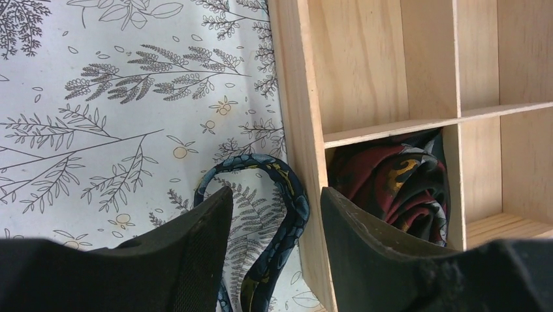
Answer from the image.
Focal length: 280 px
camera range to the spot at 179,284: 0.070 metres.
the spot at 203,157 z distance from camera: 0.195 metres.
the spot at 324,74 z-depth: 0.213 metres.
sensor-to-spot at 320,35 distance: 0.209 metres.
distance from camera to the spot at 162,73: 0.183 metres.
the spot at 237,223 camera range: 0.206 metres.
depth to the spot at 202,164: 0.195 metres.
